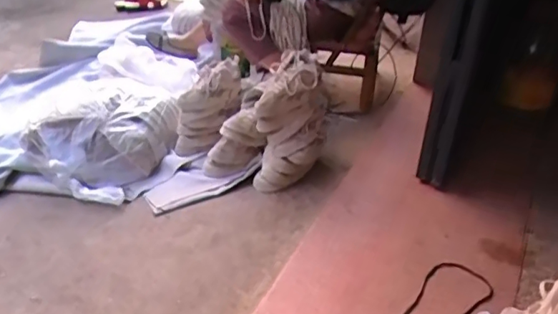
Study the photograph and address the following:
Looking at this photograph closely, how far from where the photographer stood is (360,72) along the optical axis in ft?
6.846

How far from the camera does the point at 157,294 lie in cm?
122.2

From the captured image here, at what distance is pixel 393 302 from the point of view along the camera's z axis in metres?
1.223

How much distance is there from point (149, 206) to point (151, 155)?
190 millimetres

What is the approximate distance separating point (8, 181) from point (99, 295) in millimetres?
531

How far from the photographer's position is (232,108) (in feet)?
5.888

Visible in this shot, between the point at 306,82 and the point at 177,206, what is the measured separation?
1.637ft

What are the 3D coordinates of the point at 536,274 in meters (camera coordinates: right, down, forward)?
(0.625, 0.284, 1.326)

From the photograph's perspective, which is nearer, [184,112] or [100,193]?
[100,193]

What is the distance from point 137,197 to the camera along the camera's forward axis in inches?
60.36

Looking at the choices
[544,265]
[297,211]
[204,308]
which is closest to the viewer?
[204,308]

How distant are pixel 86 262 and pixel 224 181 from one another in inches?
17.13

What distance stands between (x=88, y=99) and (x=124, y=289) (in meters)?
0.667

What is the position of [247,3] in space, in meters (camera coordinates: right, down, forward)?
(-0.107, -0.530, 1.884)

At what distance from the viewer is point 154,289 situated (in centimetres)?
124.1

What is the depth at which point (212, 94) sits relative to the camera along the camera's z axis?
1737 millimetres

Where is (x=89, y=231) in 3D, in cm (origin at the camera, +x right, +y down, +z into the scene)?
(-51.4, 20.1, 148.4)

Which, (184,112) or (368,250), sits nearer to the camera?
(368,250)

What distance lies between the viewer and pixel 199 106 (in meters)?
1.743

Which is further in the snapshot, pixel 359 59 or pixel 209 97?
pixel 359 59

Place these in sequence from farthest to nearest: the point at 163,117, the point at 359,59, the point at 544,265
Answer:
the point at 359,59 → the point at 163,117 → the point at 544,265

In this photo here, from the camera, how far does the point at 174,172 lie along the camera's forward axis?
164.1cm

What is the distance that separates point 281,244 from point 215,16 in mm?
996
